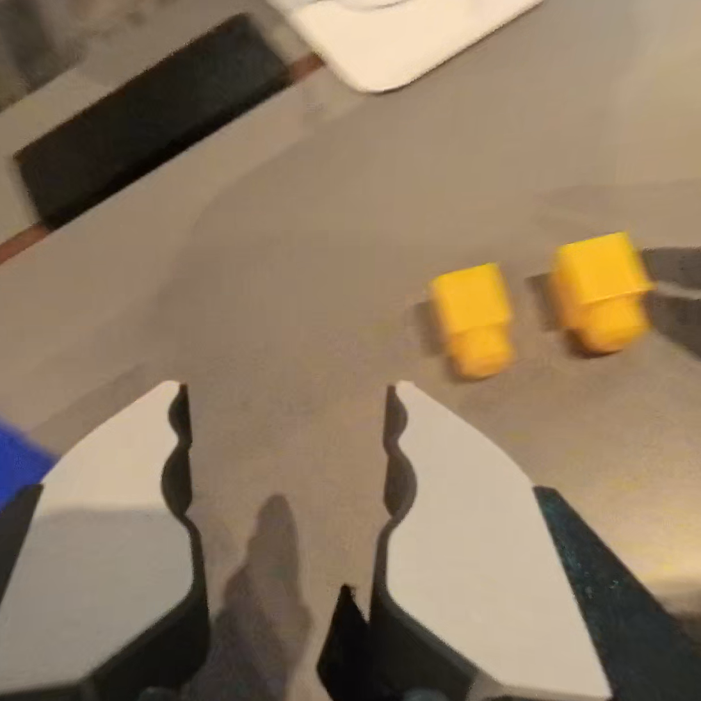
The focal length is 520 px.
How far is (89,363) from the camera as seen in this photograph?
0.36m

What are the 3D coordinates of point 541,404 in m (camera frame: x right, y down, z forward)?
(0.106, 0.034, 0.306)

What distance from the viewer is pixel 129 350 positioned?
36.0 centimetres

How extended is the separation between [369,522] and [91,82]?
477mm

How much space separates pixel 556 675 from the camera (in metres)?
0.06

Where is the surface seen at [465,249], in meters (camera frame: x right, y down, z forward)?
(0.071, -0.061, 0.359)

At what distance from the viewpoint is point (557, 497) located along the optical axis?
93mm

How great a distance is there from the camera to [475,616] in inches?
2.67

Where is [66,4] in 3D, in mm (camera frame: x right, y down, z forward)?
(-986, -1167, 1853)

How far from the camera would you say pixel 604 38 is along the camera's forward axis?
16.58 inches

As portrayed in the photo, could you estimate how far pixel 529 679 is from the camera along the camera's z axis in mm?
60

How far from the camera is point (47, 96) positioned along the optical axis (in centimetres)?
49.9

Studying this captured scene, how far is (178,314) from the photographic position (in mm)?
368
